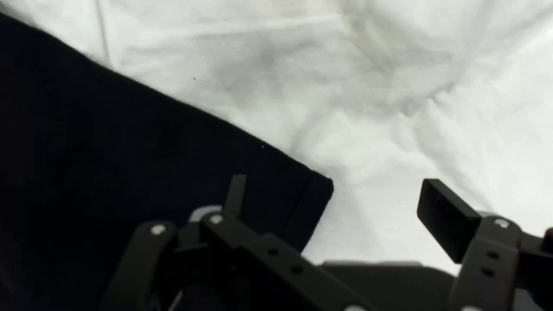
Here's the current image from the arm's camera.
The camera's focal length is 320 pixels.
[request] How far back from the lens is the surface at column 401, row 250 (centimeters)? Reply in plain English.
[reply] The distance from the camera to the surface at column 401, row 250 is 24.5 centimeters.
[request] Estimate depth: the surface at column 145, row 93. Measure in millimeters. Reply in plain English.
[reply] The camera sees the surface at column 145, row 93 at a depth of 185 millimeters.
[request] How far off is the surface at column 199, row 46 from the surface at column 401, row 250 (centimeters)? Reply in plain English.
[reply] A straight line from the surface at column 401, row 250 to the surface at column 199, row 46 would be 20.6 centimeters long.
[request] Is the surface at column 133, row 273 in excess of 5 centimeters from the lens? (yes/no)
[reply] yes
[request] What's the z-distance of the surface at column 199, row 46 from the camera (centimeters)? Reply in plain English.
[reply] Looking through the camera, the surface at column 199, row 46 is about 18.6 centimeters away.
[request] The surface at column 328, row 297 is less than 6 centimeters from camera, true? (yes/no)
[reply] no
